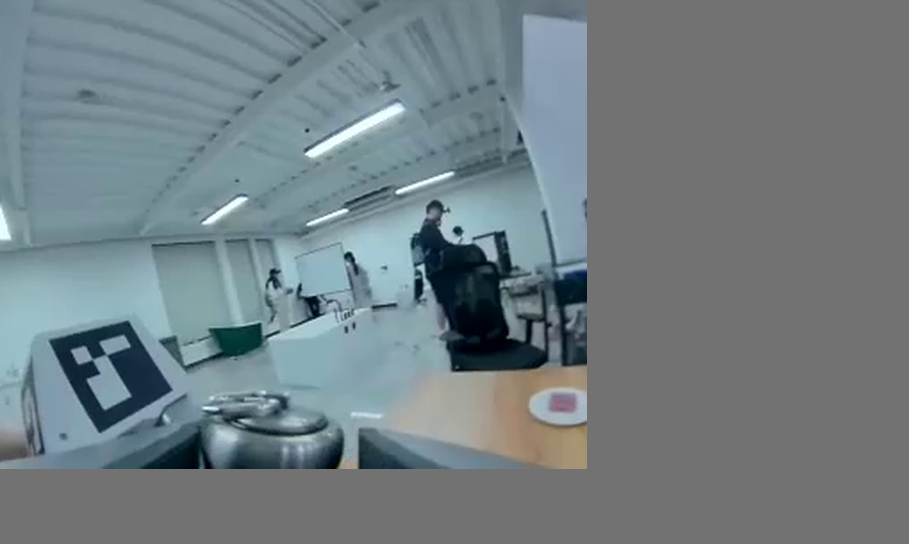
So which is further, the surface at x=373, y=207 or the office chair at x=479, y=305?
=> The surface at x=373, y=207.
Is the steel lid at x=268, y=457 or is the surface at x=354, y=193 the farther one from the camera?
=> The surface at x=354, y=193.
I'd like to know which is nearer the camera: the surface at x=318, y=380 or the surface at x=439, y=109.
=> The surface at x=318, y=380.
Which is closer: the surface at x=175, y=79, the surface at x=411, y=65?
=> The surface at x=175, y=79.
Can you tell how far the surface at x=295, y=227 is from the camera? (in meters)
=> 5.52 metres.
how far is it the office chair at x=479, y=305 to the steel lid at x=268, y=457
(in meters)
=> 2.12 metres.
